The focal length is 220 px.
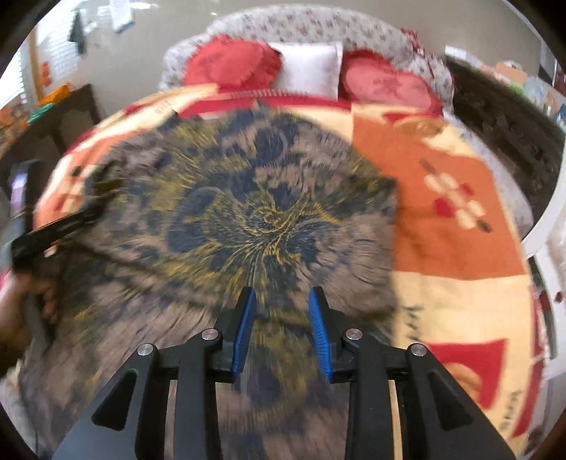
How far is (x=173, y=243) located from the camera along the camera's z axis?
0.617 feet

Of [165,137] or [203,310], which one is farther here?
[165,137]

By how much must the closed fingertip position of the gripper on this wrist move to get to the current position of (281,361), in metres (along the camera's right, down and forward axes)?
(-0.003, 0.050, 0.006)

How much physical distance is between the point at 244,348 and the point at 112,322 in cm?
16.2

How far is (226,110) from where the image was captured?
289 millimetres

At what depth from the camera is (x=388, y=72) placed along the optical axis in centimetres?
56.2

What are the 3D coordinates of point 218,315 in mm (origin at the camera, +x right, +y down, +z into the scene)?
(-49, 58, 152)

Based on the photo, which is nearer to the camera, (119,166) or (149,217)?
(149,217)

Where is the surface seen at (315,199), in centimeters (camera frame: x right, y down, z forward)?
(2.9, -3.5, 19.8)

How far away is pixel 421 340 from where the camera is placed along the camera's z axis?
15.6cm

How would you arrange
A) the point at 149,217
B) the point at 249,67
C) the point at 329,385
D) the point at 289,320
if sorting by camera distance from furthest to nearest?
the point at 249,67 → the point at 149,217 → the point at 289,320 → the point at 329,385

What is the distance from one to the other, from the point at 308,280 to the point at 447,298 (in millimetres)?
168

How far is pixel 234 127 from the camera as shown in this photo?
0.237m

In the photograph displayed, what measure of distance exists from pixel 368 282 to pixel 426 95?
791 millimetres

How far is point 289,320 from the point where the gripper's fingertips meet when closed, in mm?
34

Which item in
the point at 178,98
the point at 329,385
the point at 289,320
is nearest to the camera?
the point at 329,385

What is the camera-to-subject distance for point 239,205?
0.203 meters

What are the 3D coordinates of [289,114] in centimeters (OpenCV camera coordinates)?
(0.7, -15.2, 24.0)

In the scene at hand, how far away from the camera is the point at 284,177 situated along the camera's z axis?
0.210 meters

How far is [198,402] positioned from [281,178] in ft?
0.646

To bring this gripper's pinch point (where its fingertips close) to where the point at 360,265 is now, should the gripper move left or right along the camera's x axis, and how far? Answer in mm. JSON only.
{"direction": "right", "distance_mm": 61}

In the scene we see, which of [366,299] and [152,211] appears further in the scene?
[152,211]

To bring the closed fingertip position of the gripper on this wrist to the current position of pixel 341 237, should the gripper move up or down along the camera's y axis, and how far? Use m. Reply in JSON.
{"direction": "up", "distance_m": 0.036}

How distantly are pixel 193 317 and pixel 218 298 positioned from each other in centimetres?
2.6

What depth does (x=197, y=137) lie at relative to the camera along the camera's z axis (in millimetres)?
243

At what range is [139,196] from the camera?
0.227m

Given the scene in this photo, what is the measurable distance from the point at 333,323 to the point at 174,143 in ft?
0.926
